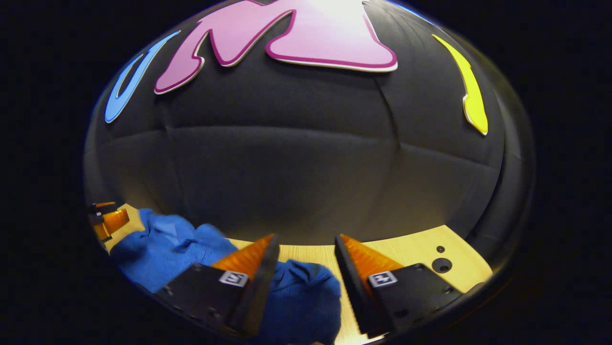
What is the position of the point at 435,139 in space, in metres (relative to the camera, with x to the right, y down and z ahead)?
(0.200, -0.065, 0.168)

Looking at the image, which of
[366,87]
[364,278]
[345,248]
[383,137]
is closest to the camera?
[364,278]

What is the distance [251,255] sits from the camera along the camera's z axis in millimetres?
99

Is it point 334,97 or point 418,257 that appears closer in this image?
point 334,97

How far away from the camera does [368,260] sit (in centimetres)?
9.0

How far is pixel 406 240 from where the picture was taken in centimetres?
24.9

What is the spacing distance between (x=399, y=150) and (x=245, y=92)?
0.689 ft

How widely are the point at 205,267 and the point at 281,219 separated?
157 mm

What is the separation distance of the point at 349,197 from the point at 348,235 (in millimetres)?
95

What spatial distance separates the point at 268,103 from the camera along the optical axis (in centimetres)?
14.7

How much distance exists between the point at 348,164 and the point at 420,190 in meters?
0.151

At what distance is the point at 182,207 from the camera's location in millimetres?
206

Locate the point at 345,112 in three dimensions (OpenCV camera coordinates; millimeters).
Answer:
(43, -81, 155)

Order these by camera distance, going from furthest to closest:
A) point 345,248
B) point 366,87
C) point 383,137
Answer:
point 383,137 > point 366,87 > point 345,248

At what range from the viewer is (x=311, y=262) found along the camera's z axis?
21.3cm

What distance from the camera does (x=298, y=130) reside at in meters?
0.163

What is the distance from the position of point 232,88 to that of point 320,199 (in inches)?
7.71

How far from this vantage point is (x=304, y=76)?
0.441 ft

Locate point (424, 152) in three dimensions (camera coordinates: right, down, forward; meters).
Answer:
(0.178, -0.041, 0.178)

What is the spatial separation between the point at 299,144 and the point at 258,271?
14.6 centimetres

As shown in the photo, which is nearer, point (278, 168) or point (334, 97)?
point (334, 97)

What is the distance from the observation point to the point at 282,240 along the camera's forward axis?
0.793 feet
